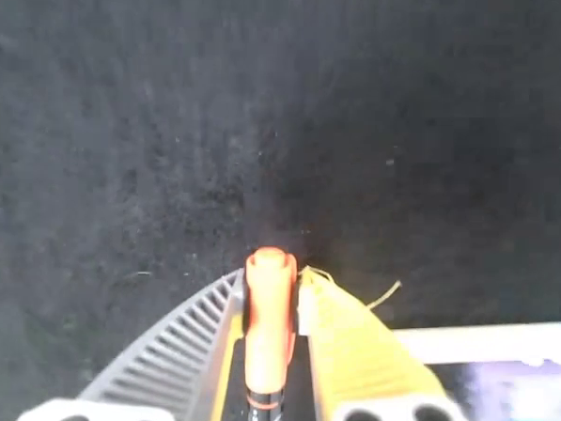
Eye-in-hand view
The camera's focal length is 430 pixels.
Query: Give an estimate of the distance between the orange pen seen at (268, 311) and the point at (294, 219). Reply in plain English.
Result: Close to 5.4 cm.
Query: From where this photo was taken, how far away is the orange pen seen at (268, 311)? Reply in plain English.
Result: 13.1 cm.
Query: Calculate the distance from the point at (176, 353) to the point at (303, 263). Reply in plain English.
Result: That's roughly 8.9 cm.
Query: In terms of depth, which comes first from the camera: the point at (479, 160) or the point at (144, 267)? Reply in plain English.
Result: Closer: the point at (479, 160)
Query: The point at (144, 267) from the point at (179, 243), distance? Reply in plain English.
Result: It comes to 2.2 cm.
